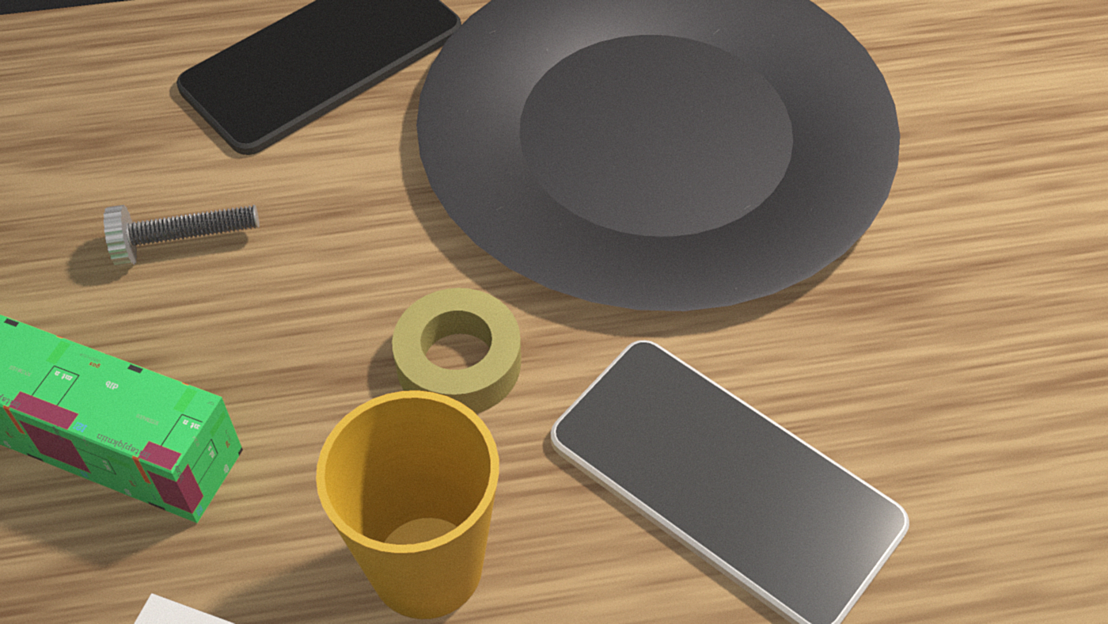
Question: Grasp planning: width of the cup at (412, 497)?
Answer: 6.3 cm

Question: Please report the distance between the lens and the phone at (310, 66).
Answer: 69.5 cm

